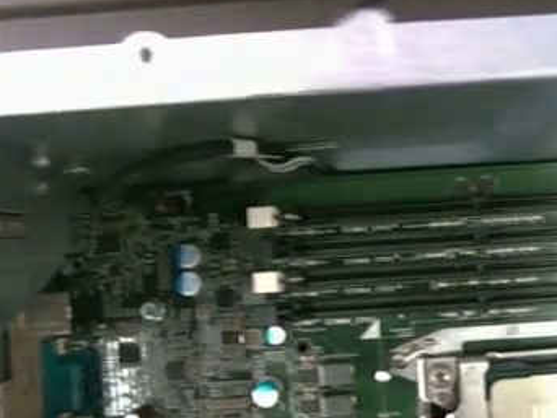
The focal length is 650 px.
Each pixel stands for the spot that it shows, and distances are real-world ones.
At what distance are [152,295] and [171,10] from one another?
0.16 metres

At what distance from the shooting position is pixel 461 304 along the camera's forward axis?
0.21m

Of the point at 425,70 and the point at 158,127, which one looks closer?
the point at 425,70

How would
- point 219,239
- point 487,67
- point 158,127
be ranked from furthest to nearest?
1. point 219,239
2. point 158,127
3. point 487,67

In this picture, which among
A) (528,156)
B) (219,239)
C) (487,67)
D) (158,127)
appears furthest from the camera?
(219,239)

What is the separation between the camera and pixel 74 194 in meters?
0.18

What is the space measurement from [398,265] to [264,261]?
0.04m

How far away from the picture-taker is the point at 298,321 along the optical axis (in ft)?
0.70

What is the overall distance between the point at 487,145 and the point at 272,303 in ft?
0.27

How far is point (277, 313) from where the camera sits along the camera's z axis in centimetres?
20.0

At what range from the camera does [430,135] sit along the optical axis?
0.17 m

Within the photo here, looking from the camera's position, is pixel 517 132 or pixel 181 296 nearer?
pixel 517 132

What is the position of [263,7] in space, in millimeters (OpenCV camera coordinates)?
(-1, -21, 69)

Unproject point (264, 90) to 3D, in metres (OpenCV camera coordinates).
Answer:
(-0.001, -0.012, 0.069)

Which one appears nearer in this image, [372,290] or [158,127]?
[158,127]

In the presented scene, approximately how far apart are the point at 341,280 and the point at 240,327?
3.7 cm

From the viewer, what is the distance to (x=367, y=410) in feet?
0.69

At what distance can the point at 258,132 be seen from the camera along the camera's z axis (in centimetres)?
16.6

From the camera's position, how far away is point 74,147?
0.506 feet

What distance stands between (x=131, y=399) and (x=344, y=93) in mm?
177

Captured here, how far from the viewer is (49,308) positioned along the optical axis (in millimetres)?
197

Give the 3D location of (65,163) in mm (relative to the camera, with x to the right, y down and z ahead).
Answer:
(-51, -11, 164)

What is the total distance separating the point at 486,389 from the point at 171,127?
0.421ft
